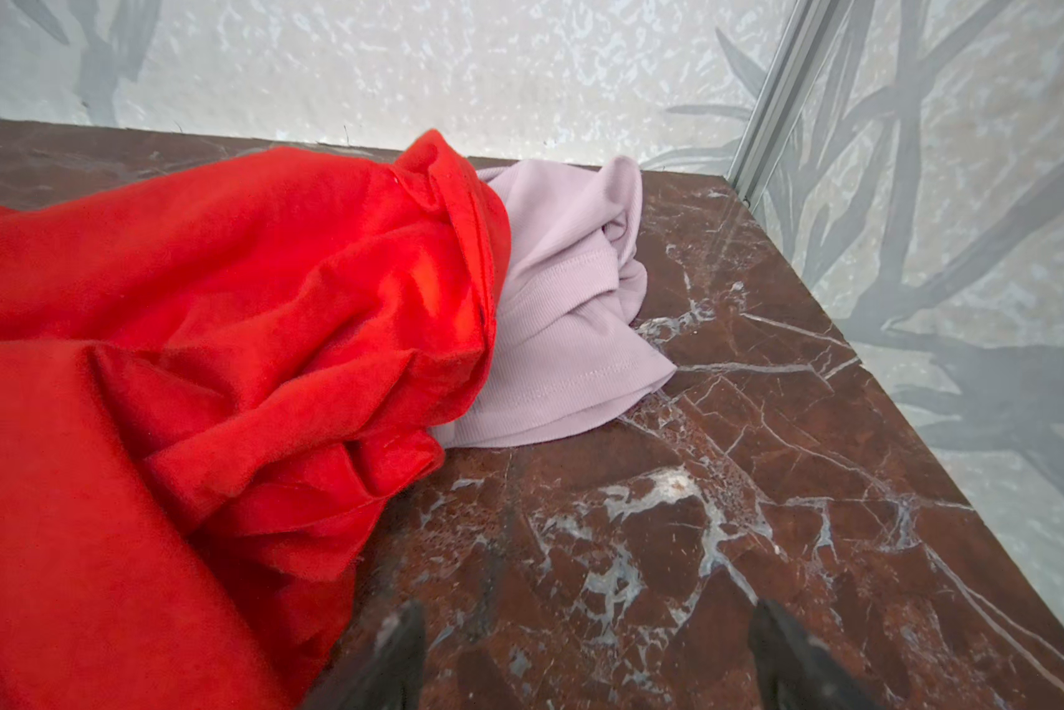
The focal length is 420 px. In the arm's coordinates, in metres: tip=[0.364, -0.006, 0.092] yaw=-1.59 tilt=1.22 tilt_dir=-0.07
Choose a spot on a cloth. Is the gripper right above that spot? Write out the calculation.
Cloth: at (575, 370)
Spot straight below the gripper: (546, 687)
Gap right in the picture ~ 0.007 m
Gap up in the picture ~ 0.129 m
Picture right, in the arm's axes = (cos(yaw), sin(yaw)) = (cos(-1.59), sin(-1.59)) = (-0.019, -1.000)
Picture up, in the arm's axes = (-sin(yaw), cos(yaw)) = (1.000, -0.019)
Move = gap right * picture right + gap up * picture up = 0.007 * (-0.019, -1.000) + 0.129 * (1.000, -0.019) = (0.129, -0.009) m
Goal = tip + move = (0.364, -0.006) + (0.129, -0.009) = (0.493, -0.015) m
Distance to move = sqrt(0.129**2 + (-0.009)**2) = 0.129 m
Lined up (within 0.02 m)? 0.129 >= 0.02, so no
